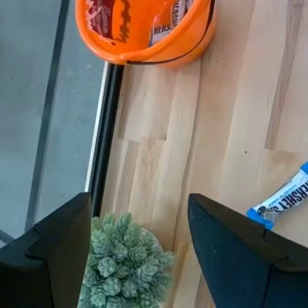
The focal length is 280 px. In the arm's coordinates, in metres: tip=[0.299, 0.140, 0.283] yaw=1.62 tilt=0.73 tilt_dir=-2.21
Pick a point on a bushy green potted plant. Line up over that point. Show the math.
Bushy green potted plant: pixel (126, 262)
Spot straight below the gripper: (256, 189)
Gap right in the picture ≈ -0.131 m
Gap up in the picture ≈ -0.087 m
Picture right, in the arm's axes = (cos(yaw), sin(yaw)) = (cos(1.62), sin(1.62)) = (-0.049, 0.999)
Picture up, in the arm's axes = (-sin(yaw), cos(yaw)) = (-0.999, -0.049)
Move = gap right * picture right + gap up * picture up = -0.131 * (-0.049, 0.999) + (-0.087) * (-0.999, -0.049) = (0.093, -0.127) m
New position = tip + move = (0.299, 0.140) + (0.093, -0.127) = (0.392, 0.013) m
Distance to move = sqrt(0.093^2 + (-0.127)^2) = 0.157 m
Lined up to begin with (within 0.02 m)? 0.157 >= 0.02, so no
